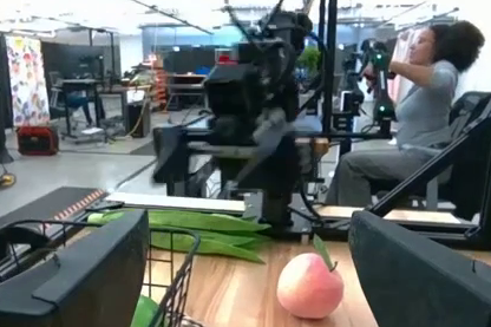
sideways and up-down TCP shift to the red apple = Right by 93 millimeters, down by 235 millimeters
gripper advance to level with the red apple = 281 millimeters
